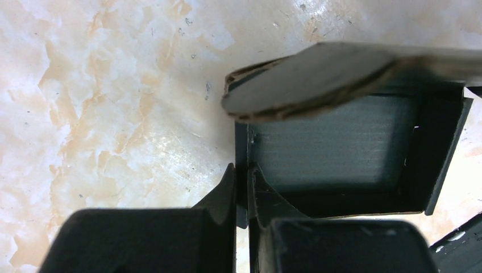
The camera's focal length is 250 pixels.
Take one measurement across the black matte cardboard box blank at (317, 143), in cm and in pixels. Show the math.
Real size: about 13.2 cm
Edges: (236, 146), (457, 140)
Size in pixels = sqrt((457 - 236)^2 + (146 - 140)^2) = 221 px
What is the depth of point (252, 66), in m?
0.15
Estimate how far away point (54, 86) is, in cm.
14.9
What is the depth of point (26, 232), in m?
0.18
